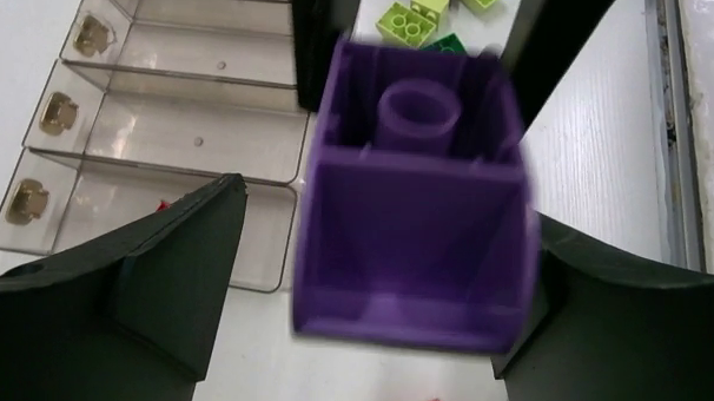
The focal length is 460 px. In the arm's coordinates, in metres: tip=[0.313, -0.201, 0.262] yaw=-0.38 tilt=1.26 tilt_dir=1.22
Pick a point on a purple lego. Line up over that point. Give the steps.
Purple lego: pixel (418, 241)
Spot straight below the gripper: (348, 182)
Offset right in the picture: about 0.020 m
Offset up in the picture: about -0.029 m
Picture right, in the arm's axes = (cos(yaw), sin(yaw)) = (cos(-0.38), sin(-0.38)) = (0.929, -0.371)
Picture up, in the arm's axes = (-sin(yaw), cos(yaw)) = (0.371, 0.929)
Move = offset right * picture right + offset up * picture up = 0.020 * (0.929, -0.371) + (-0.029) * (0.371, 0.929) = (0.008, -0.034) m
Target = tip + move = (0.313, -0.201) + (0.008, -0.034) = (0.321, -0.235) m
Distance to move = sqrt(0.008^2 + (-0.034)^2) = 0.035 m
Lined up to begin with (within 0.02 m)? 0.035 >= 0.02, so no
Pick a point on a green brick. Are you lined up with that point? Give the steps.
Green brick: pixel (403, 26)
Spot straight below the gripper: (348, 182)
Offset right in the picture: about 0.021 m
Offset up in the picture: about 0.206 m
Picture right, in the arm's axes = (cos(yaw), sin(yaw)) = (cos(-0.38), sin(-0.38)) = (0.929, -0.371)
Picture up, in the arm's axes = (-sin(yaw), cos(yaw)) = (0.371, 0.929)
Move = offset right * picture right + offset up * picture up = 0.021 * (0.929, -0.371) + 0.206 * (0.371, 0.929) = (0.096, 0.184) m
Target = tip + move = (0.313, -0.201) + (0.096, 0.184) = (0.409, -0.017) m
Distance to move = sqrt(0.096^2 + 0.184^2) = 0.208 m
Lined up (within 0.02 m)? 0.208 >= 0.02, so no
